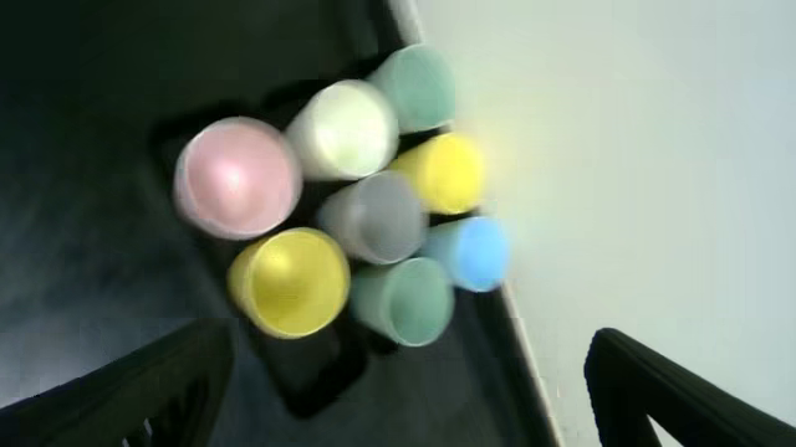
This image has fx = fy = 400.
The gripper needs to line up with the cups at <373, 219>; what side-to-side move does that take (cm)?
left 3.2
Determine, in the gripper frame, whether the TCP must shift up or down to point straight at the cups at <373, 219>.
down
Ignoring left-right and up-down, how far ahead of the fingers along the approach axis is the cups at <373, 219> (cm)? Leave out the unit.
26.4
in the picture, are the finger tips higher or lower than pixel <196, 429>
higher
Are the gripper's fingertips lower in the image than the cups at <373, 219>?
yes
